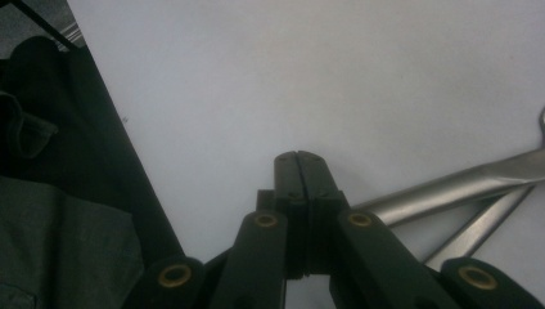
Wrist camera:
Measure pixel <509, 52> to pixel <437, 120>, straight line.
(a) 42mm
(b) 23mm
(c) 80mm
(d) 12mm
(a)
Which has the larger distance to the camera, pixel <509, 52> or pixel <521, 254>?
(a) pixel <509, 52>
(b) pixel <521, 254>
(a)
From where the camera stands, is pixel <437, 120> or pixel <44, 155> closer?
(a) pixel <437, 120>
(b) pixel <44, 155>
(a)
